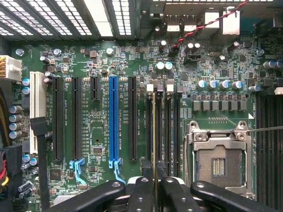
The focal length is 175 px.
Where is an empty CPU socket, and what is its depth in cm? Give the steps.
Pixel: (219, 161)
Edge pixels: (192, 157), (251, 157)
Span in pixels = 251 - 192 = 59 px
True span ≈ 6.7 cm
Depth = focal length · true span / span in pixels = 175 · 6.7 / 59 = 19.9 cm
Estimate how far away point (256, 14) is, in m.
0.177
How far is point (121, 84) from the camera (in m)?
0.195
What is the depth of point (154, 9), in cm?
16.6
